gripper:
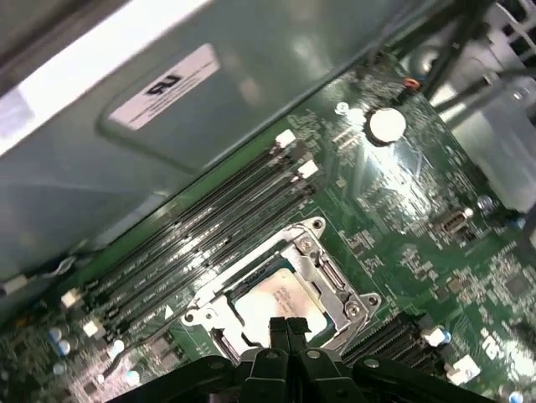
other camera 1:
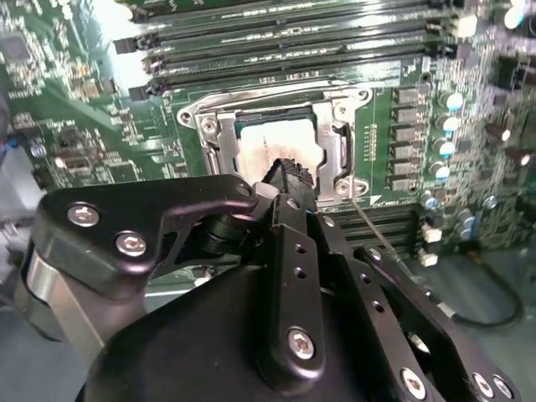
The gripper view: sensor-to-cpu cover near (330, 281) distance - 19 cm
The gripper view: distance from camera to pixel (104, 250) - 20 cm
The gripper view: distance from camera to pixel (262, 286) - 19 cm
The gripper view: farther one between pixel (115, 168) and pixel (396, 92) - Pixel (396, 92)
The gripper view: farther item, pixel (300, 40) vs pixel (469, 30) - Pixel (469, 30)
